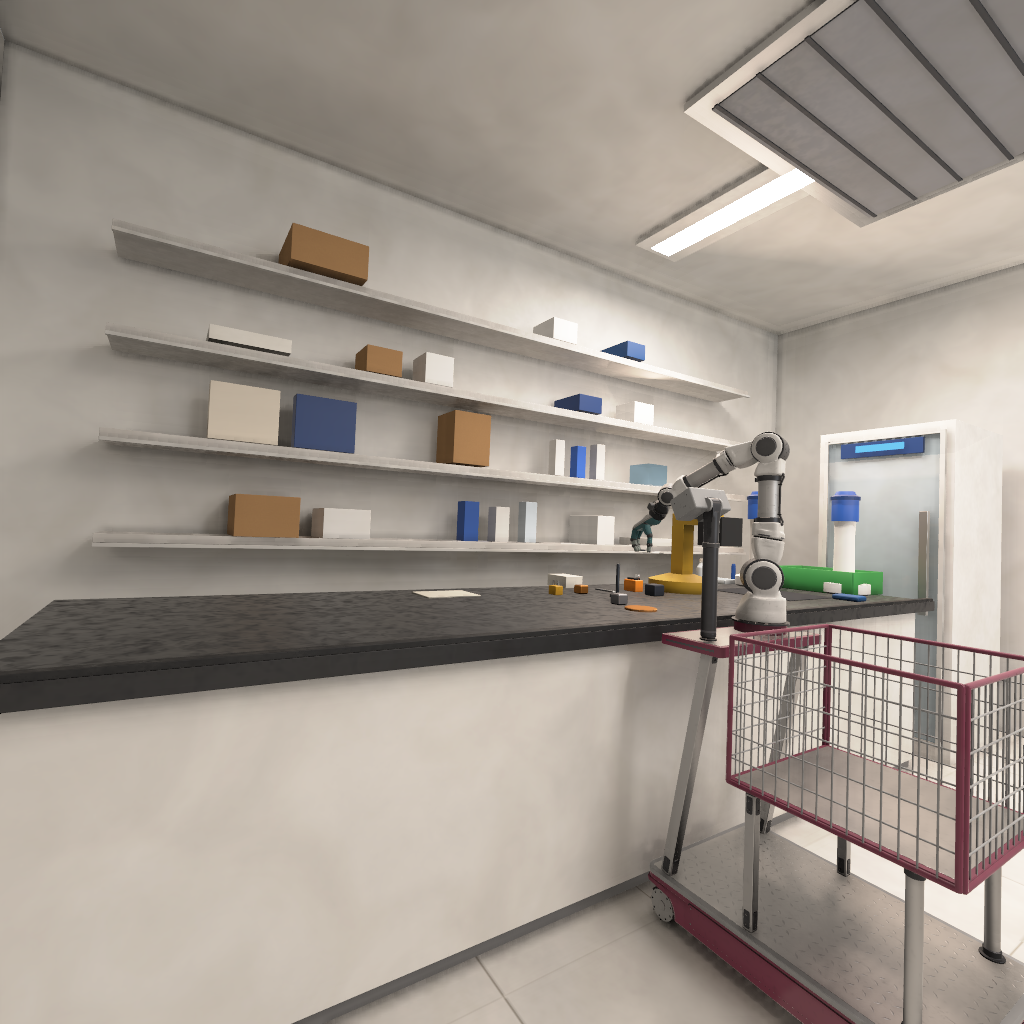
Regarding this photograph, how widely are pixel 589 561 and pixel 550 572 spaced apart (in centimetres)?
33.5

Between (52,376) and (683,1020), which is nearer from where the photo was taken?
(683,1020)

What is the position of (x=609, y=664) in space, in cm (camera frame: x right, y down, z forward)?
(30.9, 48.4, 172.5)

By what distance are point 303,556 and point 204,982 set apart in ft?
5.943

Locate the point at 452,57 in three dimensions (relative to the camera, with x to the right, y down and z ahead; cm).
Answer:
(-23.3, -178.2, 213.3)

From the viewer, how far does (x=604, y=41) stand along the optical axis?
2037mm

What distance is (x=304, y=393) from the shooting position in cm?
272.8

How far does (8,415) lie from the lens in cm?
213.6

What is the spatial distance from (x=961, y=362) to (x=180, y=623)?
15.713ft

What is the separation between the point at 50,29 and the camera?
6.825 ft

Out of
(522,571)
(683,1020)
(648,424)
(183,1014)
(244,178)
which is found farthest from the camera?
(648,424)

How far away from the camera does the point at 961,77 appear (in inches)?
81.87

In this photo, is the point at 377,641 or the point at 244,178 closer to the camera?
the point at 377,641

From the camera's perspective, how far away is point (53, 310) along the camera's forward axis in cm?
221.0

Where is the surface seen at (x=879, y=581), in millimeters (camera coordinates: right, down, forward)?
(2090, 395, 3095)

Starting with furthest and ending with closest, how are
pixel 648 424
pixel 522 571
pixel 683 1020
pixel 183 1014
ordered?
pixel 648 424
pixel 522 571
pixel 683 1020
pixel 183 1014

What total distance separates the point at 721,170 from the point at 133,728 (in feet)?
10.654

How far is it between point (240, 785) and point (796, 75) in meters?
2.974

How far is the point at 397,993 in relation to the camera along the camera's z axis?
4.436 ft

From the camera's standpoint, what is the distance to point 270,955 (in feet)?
3.914

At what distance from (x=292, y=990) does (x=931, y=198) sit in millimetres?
4196

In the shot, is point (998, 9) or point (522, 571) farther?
point (522, 571)

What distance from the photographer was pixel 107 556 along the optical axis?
2.301 metres
